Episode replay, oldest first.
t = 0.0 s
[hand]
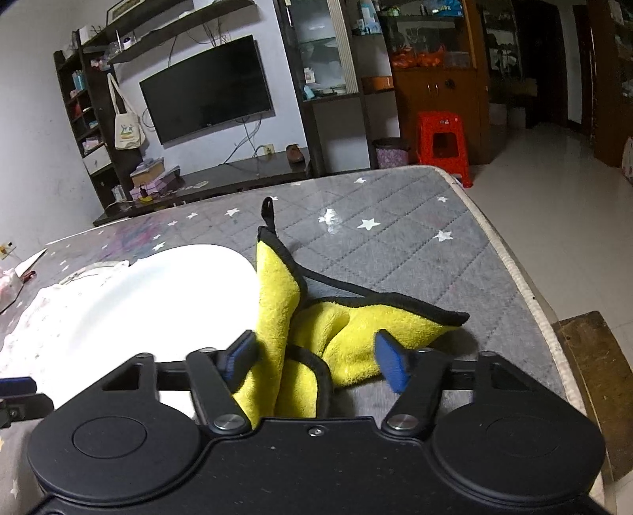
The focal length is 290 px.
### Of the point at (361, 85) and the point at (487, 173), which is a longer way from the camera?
point at (487, 173)

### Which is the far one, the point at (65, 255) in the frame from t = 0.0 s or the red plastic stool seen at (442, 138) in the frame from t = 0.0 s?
red plastic stool seen at (442, 138) in the frame from t = 0.0 s

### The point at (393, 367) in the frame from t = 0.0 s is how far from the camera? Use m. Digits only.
0.10

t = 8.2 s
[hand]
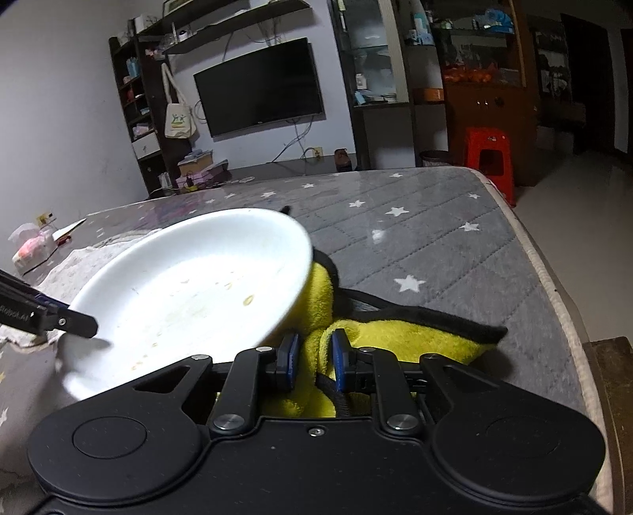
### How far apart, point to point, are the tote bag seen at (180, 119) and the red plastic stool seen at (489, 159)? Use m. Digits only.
2.55

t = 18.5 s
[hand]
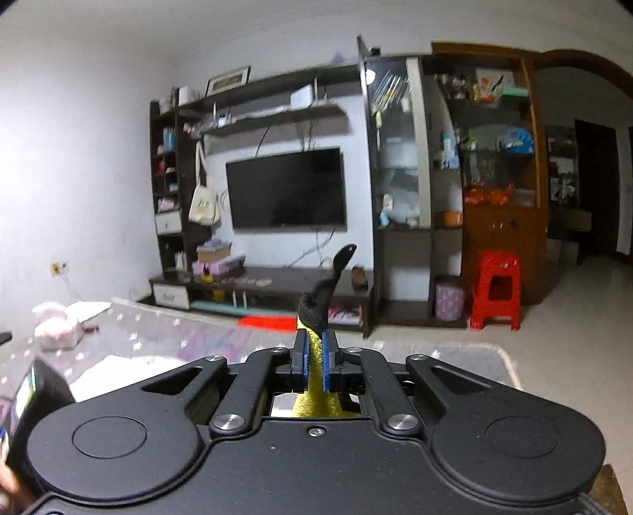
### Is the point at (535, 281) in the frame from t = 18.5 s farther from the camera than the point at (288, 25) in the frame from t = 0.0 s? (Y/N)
Y

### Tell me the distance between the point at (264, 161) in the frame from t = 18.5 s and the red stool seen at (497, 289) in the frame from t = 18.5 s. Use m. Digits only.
2.10

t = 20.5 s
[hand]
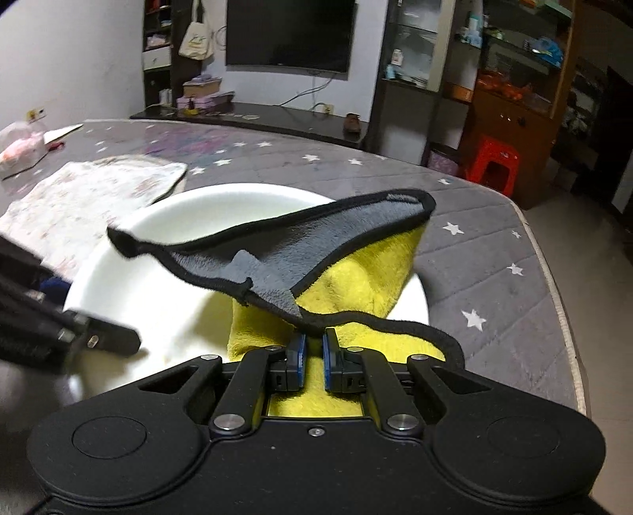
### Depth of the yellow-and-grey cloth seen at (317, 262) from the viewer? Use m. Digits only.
0.17

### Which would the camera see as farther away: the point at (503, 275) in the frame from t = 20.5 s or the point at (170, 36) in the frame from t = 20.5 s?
point at (170, 36) in the frame from t = 20.5 s

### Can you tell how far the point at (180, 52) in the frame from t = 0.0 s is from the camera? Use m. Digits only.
1.76

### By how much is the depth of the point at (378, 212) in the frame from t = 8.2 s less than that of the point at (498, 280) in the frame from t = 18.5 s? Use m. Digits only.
1.43

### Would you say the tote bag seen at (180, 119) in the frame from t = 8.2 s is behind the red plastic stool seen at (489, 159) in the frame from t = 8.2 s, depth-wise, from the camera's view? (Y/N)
Y

